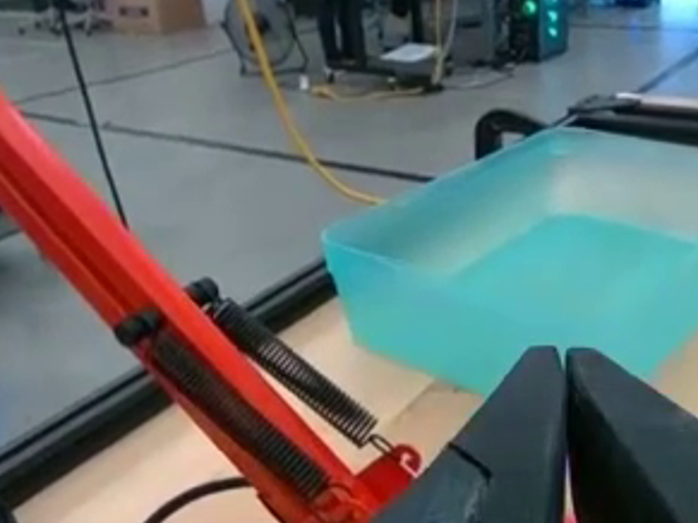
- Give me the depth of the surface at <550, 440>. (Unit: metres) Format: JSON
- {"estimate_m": 0.074}
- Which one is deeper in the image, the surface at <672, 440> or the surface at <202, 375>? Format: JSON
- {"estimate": "surface at <202, 375>"}
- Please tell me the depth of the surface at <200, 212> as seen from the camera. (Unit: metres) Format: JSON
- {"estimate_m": 3.034}
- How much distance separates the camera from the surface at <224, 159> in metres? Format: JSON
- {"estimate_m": 3.584}
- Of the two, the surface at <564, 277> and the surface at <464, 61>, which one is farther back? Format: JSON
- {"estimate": "surface at <464, 61>"}
